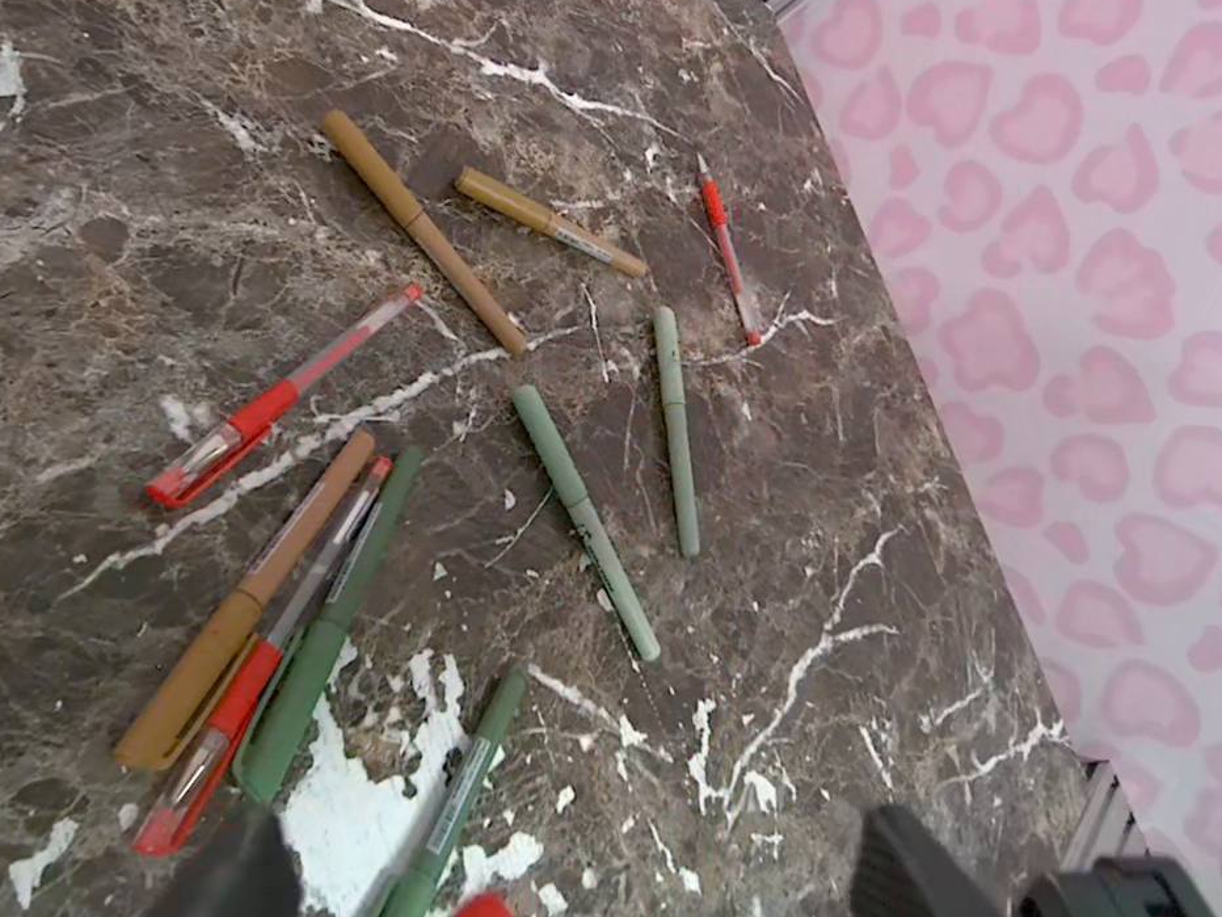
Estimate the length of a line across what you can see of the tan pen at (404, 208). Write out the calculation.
Real size ≈ 13.9 cm
Edges: (328, 115), (524, 354)
Size in pixels = sqrt((524 - 328)^2 + (354 - 115)^2) = 309 px
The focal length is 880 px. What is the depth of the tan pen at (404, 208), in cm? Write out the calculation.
Distance = focal length * real size / size in pixels = 880 * 13.9 / 309 = 39.6 cm
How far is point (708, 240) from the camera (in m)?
0.611
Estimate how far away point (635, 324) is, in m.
0.520
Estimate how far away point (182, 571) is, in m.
0.300
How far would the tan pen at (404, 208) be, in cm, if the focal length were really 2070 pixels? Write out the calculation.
Distance = focal length * real size / size in pixels = 2070 * 13.9 / 309 = 93.1 cm
